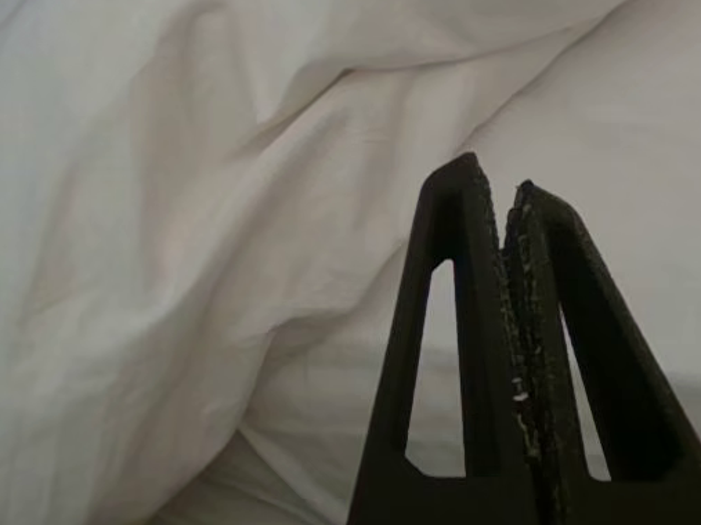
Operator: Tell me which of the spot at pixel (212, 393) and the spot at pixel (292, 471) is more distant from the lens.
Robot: the spot at pixel (292, 471)
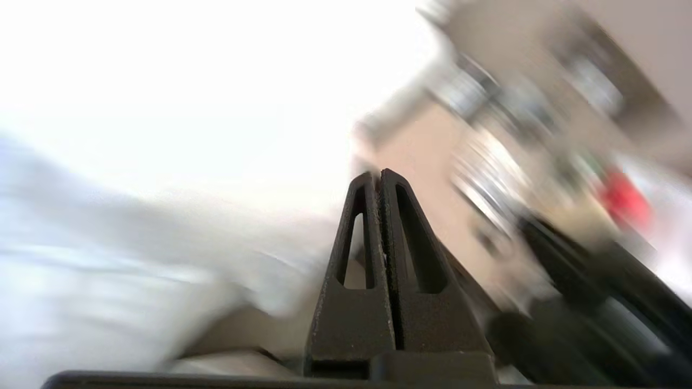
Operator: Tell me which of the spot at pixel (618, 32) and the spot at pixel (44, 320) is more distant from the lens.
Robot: the spot at pixel (618, 32)
